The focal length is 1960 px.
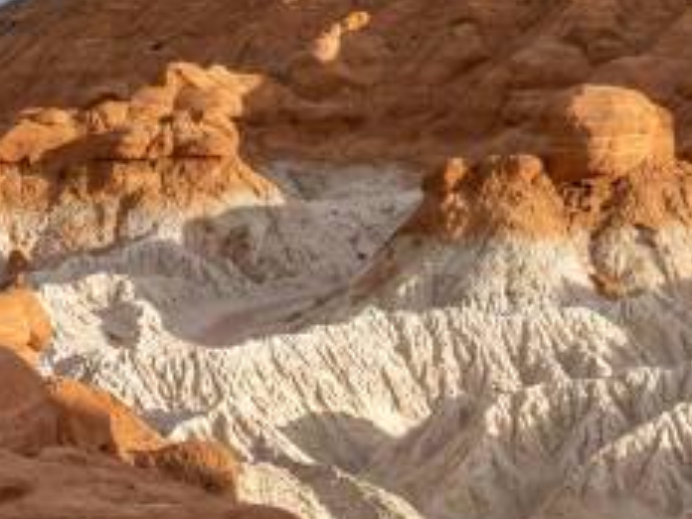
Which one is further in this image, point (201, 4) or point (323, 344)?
point (201, 4)

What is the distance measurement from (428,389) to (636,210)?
9.70 m

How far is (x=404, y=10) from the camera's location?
6810 centimetres

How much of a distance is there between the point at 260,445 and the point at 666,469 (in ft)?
24.5

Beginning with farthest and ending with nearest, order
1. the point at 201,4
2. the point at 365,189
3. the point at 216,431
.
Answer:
1. the point at 201,4
2. the point at 365,189
3. the point at 216,431

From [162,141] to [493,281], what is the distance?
16158 millimetres

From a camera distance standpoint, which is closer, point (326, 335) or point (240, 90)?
point (326, 335)

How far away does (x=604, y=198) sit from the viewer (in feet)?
153

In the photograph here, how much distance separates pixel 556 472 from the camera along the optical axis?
34.0 meters

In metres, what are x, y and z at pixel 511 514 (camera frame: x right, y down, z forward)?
(2.82, 4.36, 33.44)

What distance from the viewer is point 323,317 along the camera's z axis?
45.8 metres

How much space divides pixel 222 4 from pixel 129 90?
728cm

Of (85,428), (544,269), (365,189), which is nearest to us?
(85,428)

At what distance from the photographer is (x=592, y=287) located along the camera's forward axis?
44.3 metres

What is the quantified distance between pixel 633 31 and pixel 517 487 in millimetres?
30948

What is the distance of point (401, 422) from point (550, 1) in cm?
3071

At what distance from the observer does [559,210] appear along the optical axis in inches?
1818

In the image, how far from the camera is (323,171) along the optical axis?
202ft

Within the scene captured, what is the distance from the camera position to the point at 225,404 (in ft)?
120

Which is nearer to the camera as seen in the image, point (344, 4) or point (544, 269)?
point (544, 269)

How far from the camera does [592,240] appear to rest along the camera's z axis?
1800 inches

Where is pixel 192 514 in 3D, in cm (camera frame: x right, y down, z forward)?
(-124, 207, 1613)

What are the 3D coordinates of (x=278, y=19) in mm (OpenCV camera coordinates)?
(-2298, -8313, 68599)
